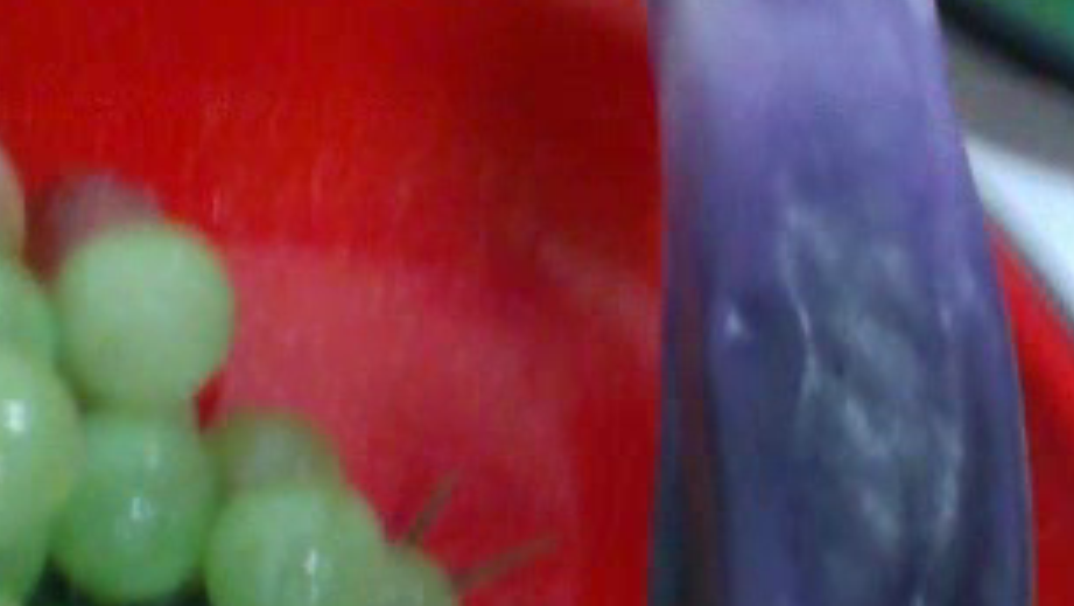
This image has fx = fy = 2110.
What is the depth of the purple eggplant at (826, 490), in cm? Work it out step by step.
True span ≈ 3.5 cm
Edge pixels: (657, 504), (1027, 474)
Apparent span = √((1027 − 657)² + (504 − 474)²) = 371 px
Distance = focal length × true span ÷ apparent span = 2110 × 3.5 ÷ 371 = 19.9 cm
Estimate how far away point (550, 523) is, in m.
0.273
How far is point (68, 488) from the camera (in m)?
0.210
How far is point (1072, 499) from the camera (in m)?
0.246
